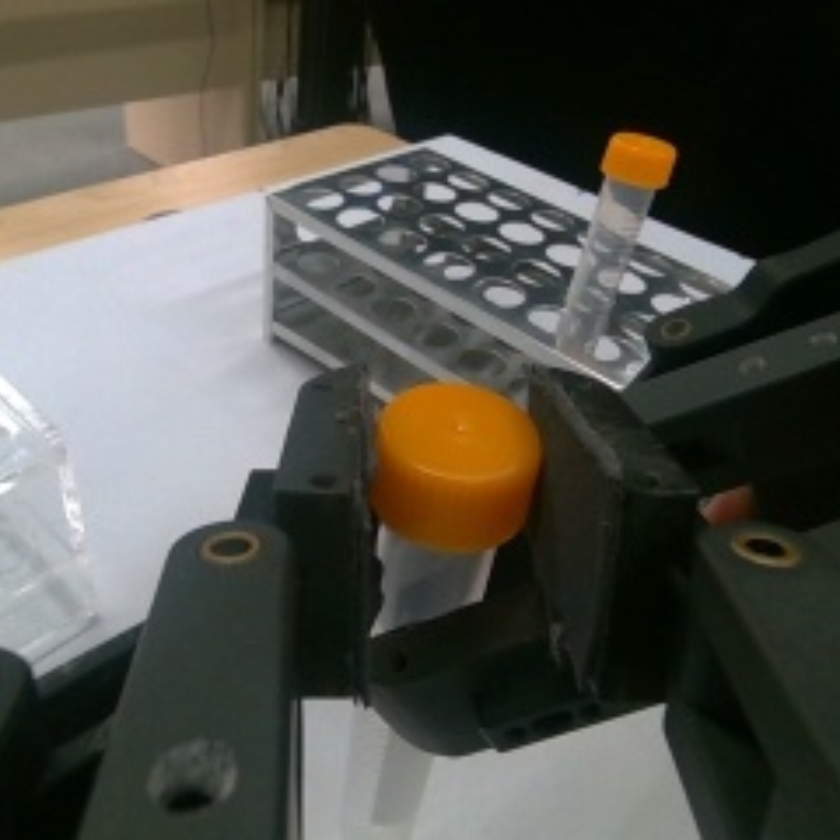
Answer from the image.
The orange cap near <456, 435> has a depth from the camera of 0.094 m.
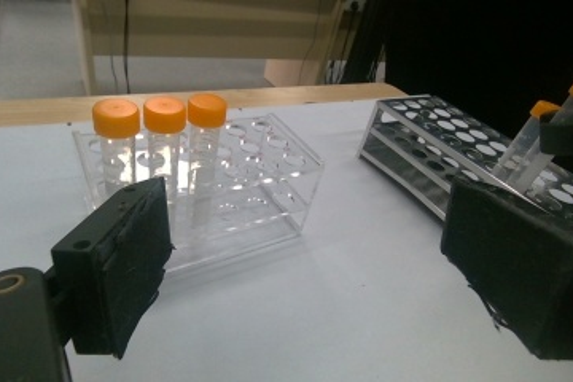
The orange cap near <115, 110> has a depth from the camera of 0.159 m.
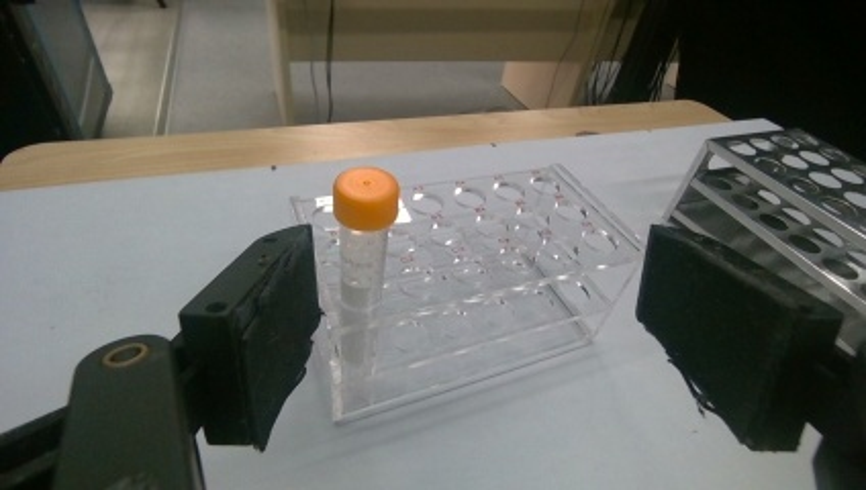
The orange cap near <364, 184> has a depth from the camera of 0.138 m.
